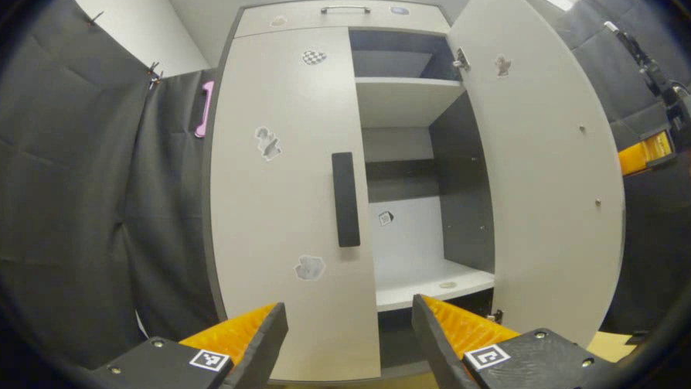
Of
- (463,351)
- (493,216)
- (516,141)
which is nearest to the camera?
(463,351)

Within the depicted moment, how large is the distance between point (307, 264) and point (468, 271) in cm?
38.8

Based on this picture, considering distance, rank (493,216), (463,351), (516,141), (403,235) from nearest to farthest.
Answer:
(463,351), (516,141), (493,216), (403,235)

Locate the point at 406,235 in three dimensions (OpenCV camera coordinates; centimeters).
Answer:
(17.3, 13.5, 68.5)

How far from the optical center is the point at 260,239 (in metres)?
0.36

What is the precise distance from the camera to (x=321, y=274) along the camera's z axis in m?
0.36

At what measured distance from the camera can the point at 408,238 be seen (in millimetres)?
685

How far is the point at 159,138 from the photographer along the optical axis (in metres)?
0.84

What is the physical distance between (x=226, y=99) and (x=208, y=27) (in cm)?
213.6

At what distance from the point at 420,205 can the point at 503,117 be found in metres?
0.40

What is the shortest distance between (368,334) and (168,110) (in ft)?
4.00

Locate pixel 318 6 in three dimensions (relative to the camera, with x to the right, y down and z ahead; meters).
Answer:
(-0.066, -0.513, 0.431)

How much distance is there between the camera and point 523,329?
0.29 m

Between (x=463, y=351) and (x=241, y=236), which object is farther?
(x=241, y=236)

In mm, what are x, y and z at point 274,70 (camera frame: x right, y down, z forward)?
(-133, -260, 394)

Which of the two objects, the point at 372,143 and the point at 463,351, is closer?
the point at 463,351

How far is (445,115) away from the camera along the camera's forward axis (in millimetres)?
574

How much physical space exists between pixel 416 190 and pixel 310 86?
45.9 centimetres

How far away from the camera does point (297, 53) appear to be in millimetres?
401

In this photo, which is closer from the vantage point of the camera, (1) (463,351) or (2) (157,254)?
(1) (463,351)

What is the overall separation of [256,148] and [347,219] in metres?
0.19

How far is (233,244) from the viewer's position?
1.172ft

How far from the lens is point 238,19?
0.42 m
